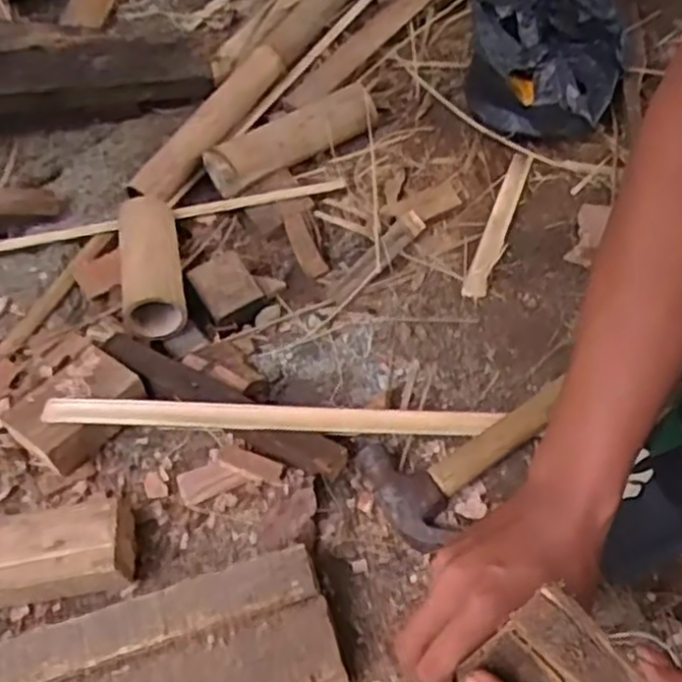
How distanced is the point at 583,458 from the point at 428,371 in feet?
1.031

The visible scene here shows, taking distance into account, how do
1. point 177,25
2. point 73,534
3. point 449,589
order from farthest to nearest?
point 177,25, point 73,534, point 449,589

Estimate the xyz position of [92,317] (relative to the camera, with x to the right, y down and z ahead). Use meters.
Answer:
(-0.231, -0.019, 0.741)

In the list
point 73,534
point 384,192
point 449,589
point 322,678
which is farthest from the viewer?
point 384,192

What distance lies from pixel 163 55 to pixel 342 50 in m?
0.219

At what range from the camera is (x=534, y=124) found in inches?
31.52

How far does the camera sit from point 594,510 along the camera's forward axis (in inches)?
15.49

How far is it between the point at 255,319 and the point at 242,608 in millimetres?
300

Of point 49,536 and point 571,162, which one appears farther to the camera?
point 571,162

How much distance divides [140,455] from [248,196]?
296 mm

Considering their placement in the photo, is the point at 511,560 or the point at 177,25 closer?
the point at 511,560

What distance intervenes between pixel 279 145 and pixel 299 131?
0.026 meters

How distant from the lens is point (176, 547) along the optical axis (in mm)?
605

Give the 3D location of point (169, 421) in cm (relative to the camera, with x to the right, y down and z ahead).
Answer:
(-13.9, 6.8, 62.9)

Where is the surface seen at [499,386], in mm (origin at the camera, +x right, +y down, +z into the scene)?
(148, 43, 670)

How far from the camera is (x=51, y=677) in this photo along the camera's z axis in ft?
1.676

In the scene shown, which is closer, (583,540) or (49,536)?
(583,540)

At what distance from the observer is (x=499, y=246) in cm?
76.4

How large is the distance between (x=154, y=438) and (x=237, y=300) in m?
0.154

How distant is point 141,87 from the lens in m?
0.838

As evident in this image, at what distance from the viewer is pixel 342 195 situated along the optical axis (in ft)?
2.639

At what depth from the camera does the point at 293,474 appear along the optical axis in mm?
627

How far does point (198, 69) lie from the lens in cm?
85.7
